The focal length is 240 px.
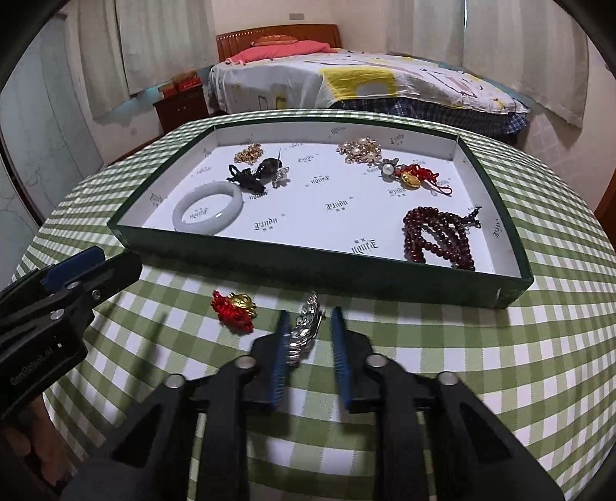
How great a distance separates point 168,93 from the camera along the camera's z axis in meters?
1.444

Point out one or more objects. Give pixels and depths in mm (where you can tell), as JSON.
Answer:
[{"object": "bench", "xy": [539, 366]}, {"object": "bangle", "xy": [208, 210]}, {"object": "watch", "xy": [306, 332], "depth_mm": 120}, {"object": "tray", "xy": [323, 270], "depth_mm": 127}, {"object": "charm", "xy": [235, 308], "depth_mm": 125}, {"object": "bed", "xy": [347, 81], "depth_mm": 436}]

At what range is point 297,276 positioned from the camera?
138 millimetres

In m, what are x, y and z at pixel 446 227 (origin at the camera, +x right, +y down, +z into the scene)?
(0.105, -0.024, 0.160)

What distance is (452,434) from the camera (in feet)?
0.139

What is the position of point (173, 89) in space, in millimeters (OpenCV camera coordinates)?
(-1244, -1518, 1449)

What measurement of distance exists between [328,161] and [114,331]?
26.1 centimetres

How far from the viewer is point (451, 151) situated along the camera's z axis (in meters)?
0.232

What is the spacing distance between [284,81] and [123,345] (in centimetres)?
71.3

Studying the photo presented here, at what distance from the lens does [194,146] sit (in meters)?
0.257

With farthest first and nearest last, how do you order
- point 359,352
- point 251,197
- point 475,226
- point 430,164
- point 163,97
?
point 163,97 → point 430,164 → point 251,197 → point 475,226 → point 359,352

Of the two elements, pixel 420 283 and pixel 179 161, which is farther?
pixel 179 161

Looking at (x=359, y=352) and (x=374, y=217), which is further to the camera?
(x=374, y=217)

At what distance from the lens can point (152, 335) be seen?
128 millimetres

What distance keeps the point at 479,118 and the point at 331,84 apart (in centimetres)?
74.6

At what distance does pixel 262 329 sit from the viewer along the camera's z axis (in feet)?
0.426

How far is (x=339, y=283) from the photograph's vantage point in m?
0.134

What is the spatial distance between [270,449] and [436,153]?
32.1cm
